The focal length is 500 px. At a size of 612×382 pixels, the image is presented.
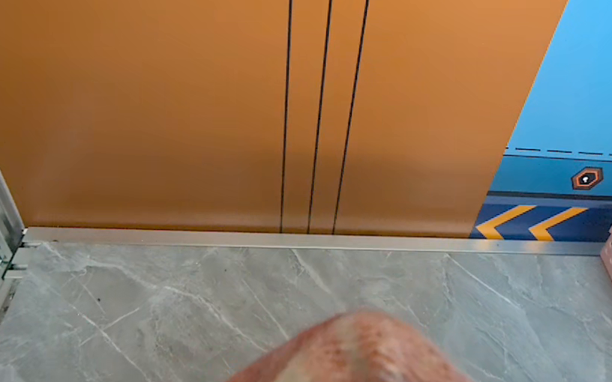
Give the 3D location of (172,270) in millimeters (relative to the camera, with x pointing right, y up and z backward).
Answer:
(-155, -87, -659)

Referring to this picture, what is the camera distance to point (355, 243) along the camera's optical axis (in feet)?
2.284

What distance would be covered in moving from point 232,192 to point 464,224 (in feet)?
1.074

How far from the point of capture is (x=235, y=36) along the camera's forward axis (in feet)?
1.660

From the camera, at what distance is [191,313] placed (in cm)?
62.6

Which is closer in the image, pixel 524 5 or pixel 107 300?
pixel 524 5

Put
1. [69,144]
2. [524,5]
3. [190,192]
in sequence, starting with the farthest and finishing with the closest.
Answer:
[190,192]
[69,144]
[524,5]

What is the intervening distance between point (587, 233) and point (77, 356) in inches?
27.03

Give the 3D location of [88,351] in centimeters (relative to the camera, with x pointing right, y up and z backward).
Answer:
(-22.1, -15.4, -59.5)

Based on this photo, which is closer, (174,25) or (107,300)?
(174,25)

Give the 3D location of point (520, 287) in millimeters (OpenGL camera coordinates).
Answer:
(292, -122, -660)

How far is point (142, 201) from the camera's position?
686 mm

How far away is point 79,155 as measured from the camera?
0.629 m

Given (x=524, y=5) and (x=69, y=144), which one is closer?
(x=524, y=5)

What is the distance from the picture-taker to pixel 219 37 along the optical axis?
50.7 cm

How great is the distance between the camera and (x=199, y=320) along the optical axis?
619 millimetres

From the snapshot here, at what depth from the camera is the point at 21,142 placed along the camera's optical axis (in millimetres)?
616

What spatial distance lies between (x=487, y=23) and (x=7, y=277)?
1.972 ft

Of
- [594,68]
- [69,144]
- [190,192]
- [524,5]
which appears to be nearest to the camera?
[524,5]

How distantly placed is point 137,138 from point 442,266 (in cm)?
40.9

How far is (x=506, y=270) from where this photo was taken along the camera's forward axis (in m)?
0.675

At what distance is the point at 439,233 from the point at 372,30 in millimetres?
343

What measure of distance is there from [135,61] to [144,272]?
0.806 feet
